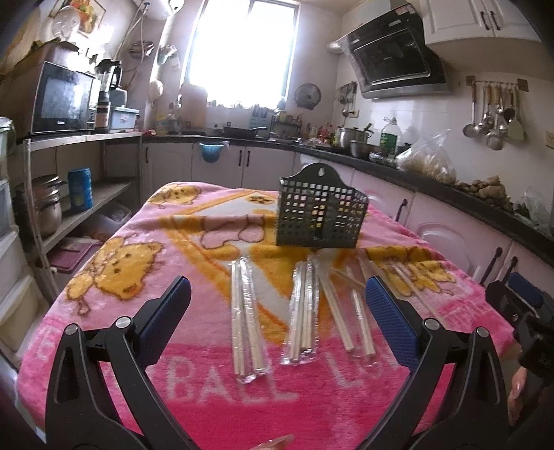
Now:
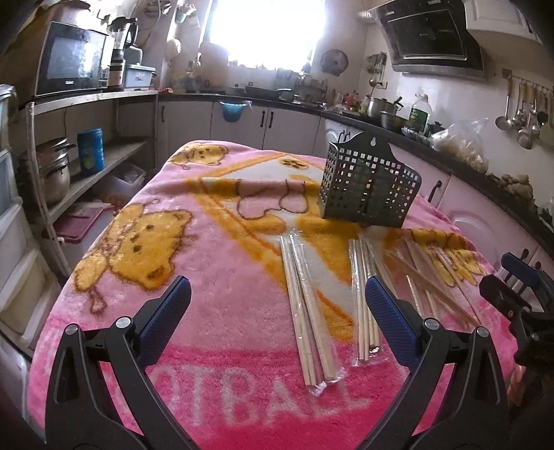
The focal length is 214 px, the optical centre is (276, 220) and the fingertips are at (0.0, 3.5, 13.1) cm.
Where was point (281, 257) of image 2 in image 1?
[230, 277]
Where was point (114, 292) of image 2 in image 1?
[97, 301]
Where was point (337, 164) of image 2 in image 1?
[283, 196]
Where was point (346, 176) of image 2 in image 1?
[292, 206]
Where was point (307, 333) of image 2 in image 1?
[242, 335]
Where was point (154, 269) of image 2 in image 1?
[129, 285]
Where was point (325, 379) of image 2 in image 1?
[253, 372]
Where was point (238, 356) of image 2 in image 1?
[183, 348]
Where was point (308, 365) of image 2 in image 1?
[239, 359]
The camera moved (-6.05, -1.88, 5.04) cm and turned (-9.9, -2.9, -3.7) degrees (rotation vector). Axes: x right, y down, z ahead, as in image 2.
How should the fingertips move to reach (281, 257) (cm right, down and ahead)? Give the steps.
Match in image 1: (230, 277)
Lens distortion: small
Corrected for the turn = (230, 277) rotated by (9.9, 2.9, 3.7) degrees = (240, 236)
Parallax in x = 240 − 281 = -41 px
Pixels from centre = 240 − 276 = -36 px
Depth = (focal length × move right − pixels from centre × move ahead) ÷ parallax = (214 × (-6.05) − (-36) × 5.04) ÷ (-41) = (-1294.7 − (-181.44)) ÷ (-41) = -1113.26 ÷ (-41) = 27.2 cm
Right of the camera = (x − centre x) × depth ÷ focal length = (281 − 276) × 27.2 ÷ 214 = 0.6 cm
Down from the camera = (y − centre y) × depth ÷ focal length = (257 − 220) × 27.2 ÷ 214 = 4.7 cm
From the fingertips = (right, down, depth) − fingertips = (0.6, 4.7, 27.2) − (0.0, 3.5, 13.1) = (0.6, 1.2, 14.1) cm
Between the fingers? no
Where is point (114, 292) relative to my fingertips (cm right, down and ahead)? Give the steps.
Match in image 1: (97, 301)
Lens distortion: too large to triangulate
Depth ≈ 16.2 cm
Right of the camera ≈ -16.5 cm
Down from the camera ≈ 7.3 cm
From the fingertips = (right, down, depth) − fingertips = (-16.5, 7.3, 16.2) − (0.0, 3.5, 13.1) = (-16.5, 3.8, 3.1) cm
Between the fingers? no
